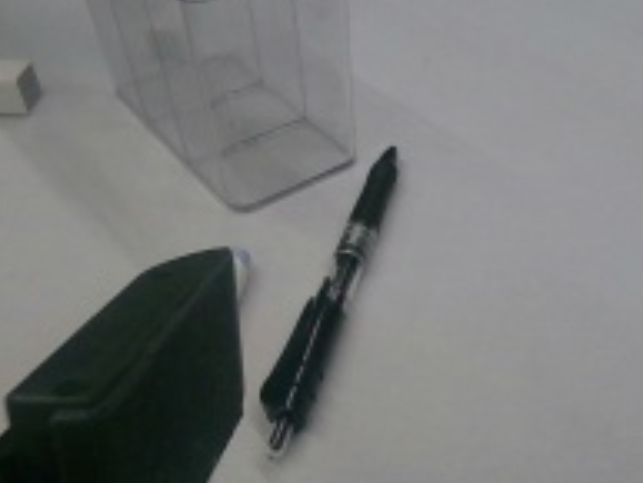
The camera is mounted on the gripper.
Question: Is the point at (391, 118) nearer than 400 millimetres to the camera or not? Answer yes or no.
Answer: yes

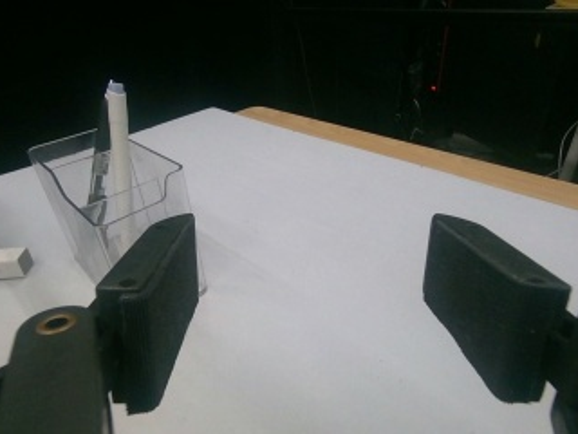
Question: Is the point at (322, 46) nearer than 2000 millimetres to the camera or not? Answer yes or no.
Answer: yes

